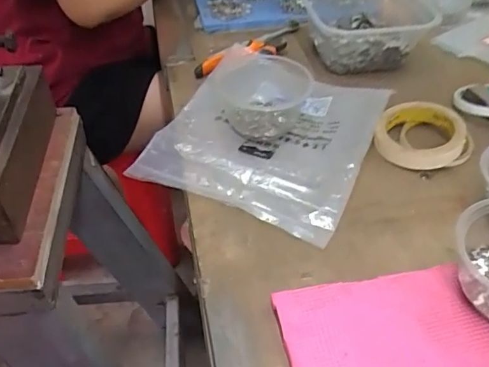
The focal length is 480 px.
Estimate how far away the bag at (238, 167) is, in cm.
58.3
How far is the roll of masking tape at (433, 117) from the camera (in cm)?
57.0
